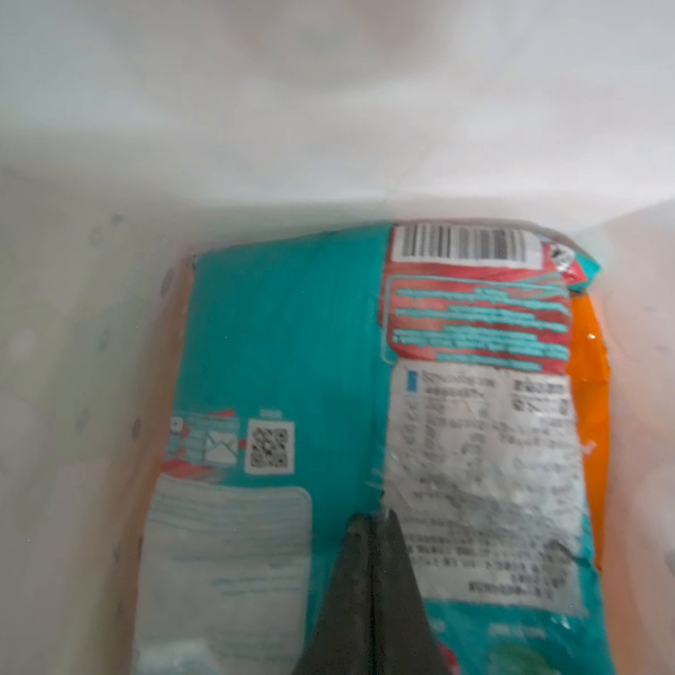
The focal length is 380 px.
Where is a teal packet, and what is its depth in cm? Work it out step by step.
Pixel: (375, 381)
Endpoints: (167, 448), (579, 448)
Span in the image = 579 − 167 = 412 px
Real span ≈ 10.0 cm
Depth = focal length × real span ÷ span in the image = 380 × 10.0 ÷ 412 = 9.2 cm
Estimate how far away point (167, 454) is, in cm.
9.4
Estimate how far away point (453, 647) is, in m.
0.084
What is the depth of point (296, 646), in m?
0.084
